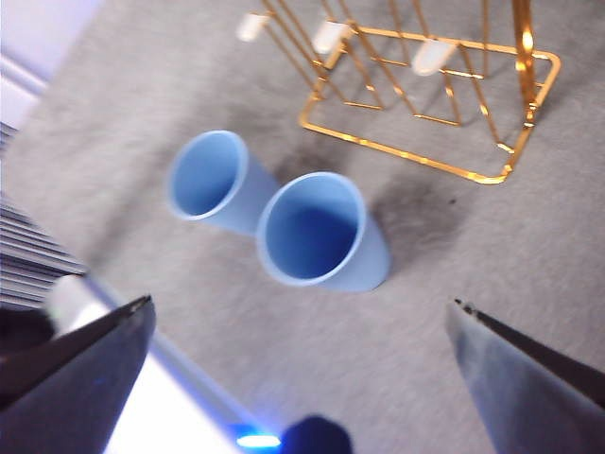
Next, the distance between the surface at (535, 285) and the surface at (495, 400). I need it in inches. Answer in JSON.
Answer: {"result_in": 10.3}
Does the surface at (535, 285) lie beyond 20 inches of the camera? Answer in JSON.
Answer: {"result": false}
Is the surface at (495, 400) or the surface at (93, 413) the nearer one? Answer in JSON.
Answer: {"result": "surface at (93, 413)"}
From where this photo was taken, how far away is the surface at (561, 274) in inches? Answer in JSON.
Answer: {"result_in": 12.5}
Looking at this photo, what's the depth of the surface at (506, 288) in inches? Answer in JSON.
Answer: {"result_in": 13.0}
